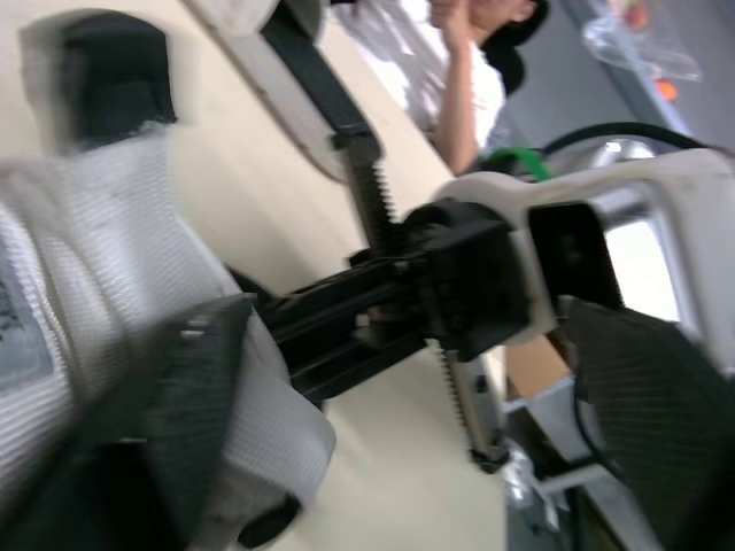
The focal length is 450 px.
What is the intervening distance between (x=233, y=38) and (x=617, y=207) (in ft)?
0.893

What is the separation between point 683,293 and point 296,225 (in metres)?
0.191

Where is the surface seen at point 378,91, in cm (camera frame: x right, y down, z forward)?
(1.2, -23.1, 56.3)

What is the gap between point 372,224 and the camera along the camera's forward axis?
0.163 m

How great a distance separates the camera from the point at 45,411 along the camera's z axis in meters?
0.068

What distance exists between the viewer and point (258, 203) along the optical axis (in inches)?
9.31

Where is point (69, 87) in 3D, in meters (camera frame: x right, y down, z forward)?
(-0.050, -0.032, 0.075)

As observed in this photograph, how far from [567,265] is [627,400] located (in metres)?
0.047

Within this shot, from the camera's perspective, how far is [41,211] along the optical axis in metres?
0.077

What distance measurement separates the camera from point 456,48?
0.902 m

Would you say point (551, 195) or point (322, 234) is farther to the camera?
point (322, 234)

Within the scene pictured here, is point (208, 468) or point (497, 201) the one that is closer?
point (208, 468)

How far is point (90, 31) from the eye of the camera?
0.073 m

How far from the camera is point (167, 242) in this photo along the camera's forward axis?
9.3 centimetres

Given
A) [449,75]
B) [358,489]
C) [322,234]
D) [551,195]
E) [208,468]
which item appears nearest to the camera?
[208,468]

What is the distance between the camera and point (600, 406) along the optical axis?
8.7cm

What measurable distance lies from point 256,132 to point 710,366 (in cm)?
25.8

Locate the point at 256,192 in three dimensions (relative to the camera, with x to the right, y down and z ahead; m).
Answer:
(-0.059, -0.044, 0.240)

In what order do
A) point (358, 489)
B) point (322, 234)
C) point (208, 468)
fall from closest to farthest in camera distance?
point (208, 468), point (358, 489), point (322, 234)

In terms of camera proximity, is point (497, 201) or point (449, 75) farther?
point (449, 75)

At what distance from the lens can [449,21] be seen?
88.7 cm

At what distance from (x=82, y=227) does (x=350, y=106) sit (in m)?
0.294

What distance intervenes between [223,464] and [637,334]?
75 mm
